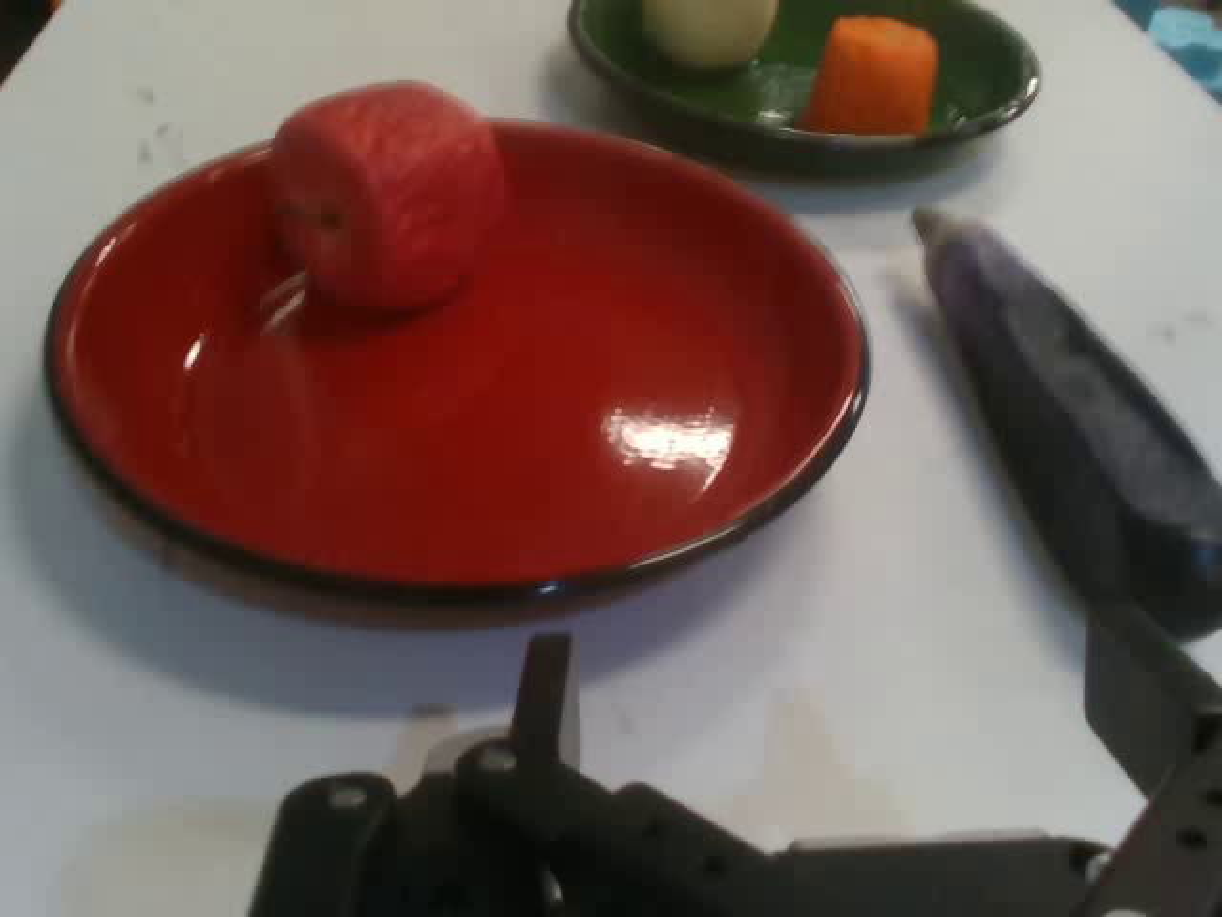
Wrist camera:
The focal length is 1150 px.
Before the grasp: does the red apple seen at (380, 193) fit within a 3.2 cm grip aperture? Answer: no
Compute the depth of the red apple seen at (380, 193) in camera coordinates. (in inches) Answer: approximately 14.4 in
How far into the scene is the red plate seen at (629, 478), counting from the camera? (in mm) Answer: approximately 352 mm
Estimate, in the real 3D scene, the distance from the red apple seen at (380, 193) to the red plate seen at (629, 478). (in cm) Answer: approximately 11.9 cm
